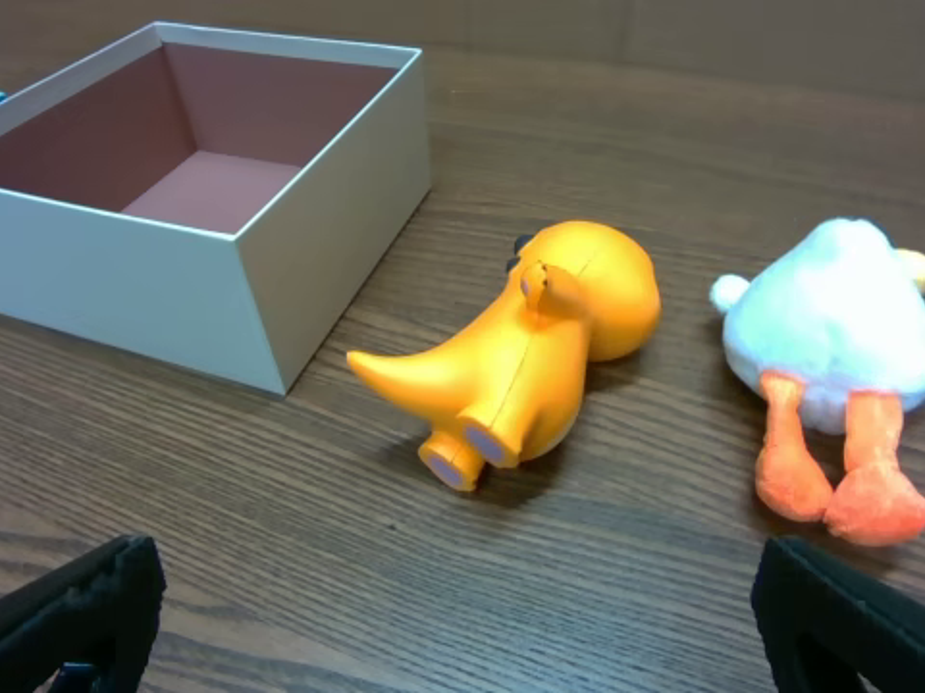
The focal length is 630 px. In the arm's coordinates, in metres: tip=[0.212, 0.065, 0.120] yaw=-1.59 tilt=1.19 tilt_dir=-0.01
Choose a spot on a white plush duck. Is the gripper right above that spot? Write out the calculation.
White plush duck: at (841, 357)
Going straight down, the gripper lands: below the image
Error right in the image ≈ 0.150 m
Error up in the image ≈ 0.124 m
Image right, in the arm's axes = (cos(yaw), sin(yaw)) = (cos(-1.59), sin(-1.59)) = (-0.019, -1.000)
Image up, in the arm's axes = (-sin(yaw), cos(yaw)) = (1.000, -0.019)
Move = error right * image right + error up * image up = 0.150 * (-0.019, -1.000) + 0.124 * (1.000, -0.019) = (0.121, -0.152) m
Goal = tip + move = (0.212, 0.065) + (0.121, -0.152) = (0.333, -0.087) m
Distance to move = sqrt(0.121^2 + (-0.152)^2) = 0.194 m
Lined up (within 0.02 m)? 0.194 >= 0.02, so no
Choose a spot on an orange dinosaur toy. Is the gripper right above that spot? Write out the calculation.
Orange dinosaur toy: at (513, 366)
Going straight down, the gripper lands: below the image
Error right in the image ≈ 0.022 m
Error up in the image ≈ 0.115 m
Image right, in the arm's axes = (cos(yaw), sin(yaw)) = (cos(-1.59), sin(-1.59)) = (-0.019, -1.000)
Image up, in the arm's axes = (-sin(yaw), cos(yaw)) = (1.000, -0.019)
Move = error right * image right + error up * image up = 0.022 * (-0.019, -1.000) + 0.115 * (1.000, -0.019) = (0.115, -0.024) m
Goal = tip + move = (0.212, 0.065) + (0.115, -0.024) = (0.327, 0.041) m
Distance to move = sqrt(0.115^2 + (-0.024)^2) = 0.117 m
Lined up (within 0.02 m)? 0.117 >= 0.02, so no
